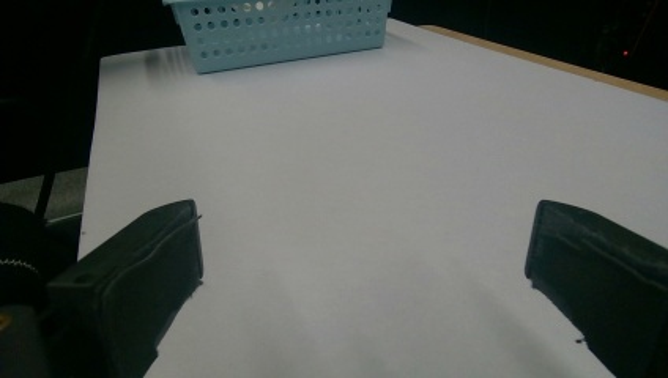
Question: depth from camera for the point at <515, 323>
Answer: 15.1 centimetres.

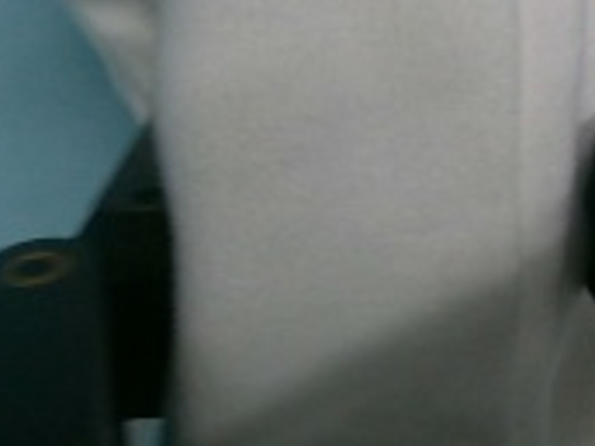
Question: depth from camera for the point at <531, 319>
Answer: 8.6 centimetres.

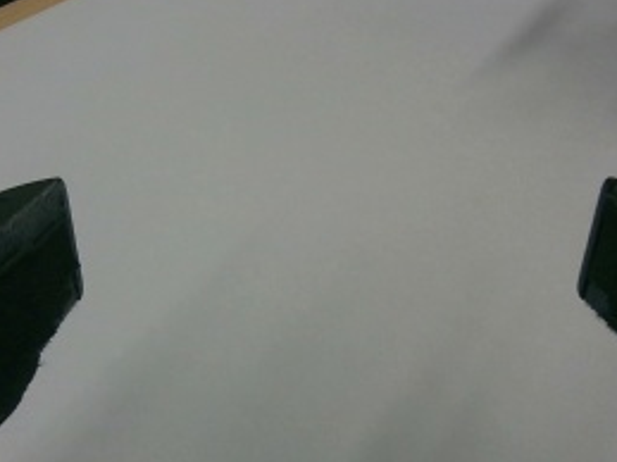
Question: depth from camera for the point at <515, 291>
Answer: 18.7 centimetres.

